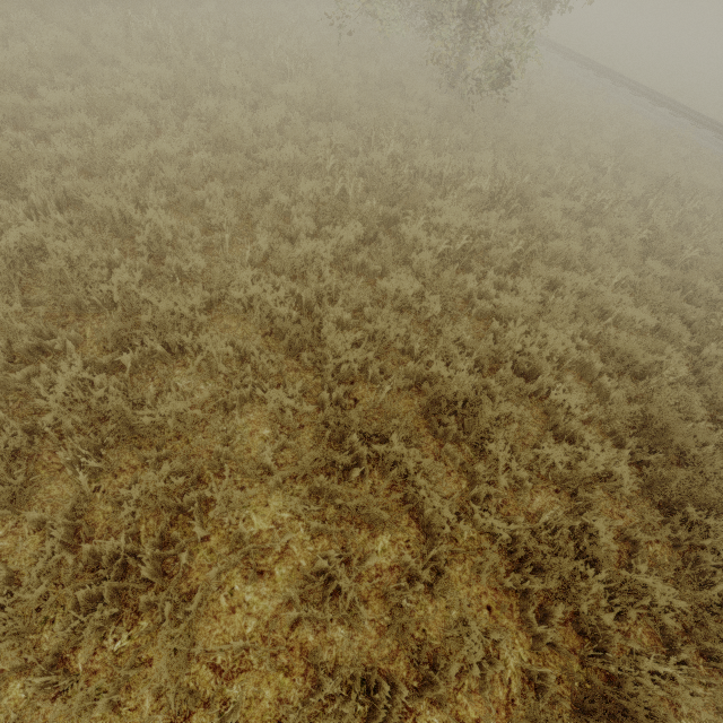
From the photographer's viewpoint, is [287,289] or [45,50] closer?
[287,289]

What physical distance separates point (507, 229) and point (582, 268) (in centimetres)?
168

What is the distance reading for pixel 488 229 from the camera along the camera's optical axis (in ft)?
23.8

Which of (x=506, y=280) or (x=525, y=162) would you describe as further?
(x=525, y=162)

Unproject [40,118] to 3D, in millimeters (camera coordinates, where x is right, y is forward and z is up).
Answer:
(-5244, 5898, 3972)

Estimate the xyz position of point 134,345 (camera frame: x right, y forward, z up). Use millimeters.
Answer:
(-2680, 4277, 194)

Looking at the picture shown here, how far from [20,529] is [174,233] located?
4153mm

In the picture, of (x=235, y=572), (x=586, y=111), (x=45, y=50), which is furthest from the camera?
(x=586, y=111)

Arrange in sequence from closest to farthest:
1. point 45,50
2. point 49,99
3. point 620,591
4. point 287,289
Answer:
point 620,591 → point 287,289 → point 49,99 → point 45,50

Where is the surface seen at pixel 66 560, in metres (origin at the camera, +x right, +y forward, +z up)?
(-2.42, 2.96, -1.63)

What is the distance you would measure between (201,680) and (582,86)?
2375 cm

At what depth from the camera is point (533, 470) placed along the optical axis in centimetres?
413

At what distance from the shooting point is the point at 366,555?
3.38m

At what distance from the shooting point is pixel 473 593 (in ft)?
11.4

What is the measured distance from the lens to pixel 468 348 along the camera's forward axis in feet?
16.6

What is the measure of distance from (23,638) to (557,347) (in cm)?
617

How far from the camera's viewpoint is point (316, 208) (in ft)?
21.2

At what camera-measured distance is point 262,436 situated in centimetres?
395

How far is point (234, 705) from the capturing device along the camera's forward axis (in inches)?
105

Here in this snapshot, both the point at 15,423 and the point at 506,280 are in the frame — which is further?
the point at 506,280

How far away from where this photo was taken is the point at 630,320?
6422 mm

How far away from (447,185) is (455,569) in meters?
6.83

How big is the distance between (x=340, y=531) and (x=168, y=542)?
153 cm
